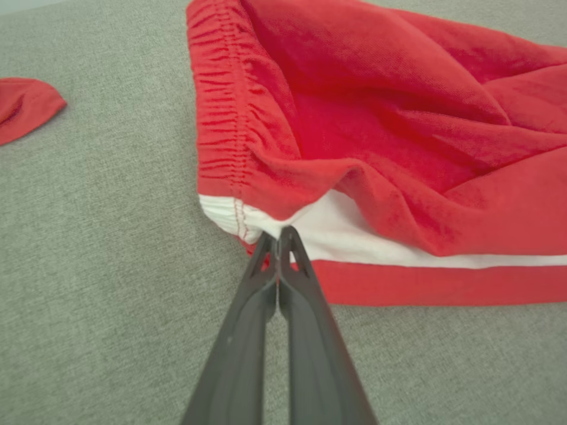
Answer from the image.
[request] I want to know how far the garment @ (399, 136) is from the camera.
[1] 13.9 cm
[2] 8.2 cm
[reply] 1
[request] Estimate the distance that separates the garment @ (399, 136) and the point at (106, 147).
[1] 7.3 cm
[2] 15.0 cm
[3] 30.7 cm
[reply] 2
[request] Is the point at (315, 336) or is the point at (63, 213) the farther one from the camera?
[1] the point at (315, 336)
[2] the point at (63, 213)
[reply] 2
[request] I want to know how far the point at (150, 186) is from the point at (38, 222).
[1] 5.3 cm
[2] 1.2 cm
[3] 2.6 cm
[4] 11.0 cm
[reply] 1
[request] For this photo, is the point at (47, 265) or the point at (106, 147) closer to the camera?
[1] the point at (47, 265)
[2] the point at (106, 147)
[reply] 1
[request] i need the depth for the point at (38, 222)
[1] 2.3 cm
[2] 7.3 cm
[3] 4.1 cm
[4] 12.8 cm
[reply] 4
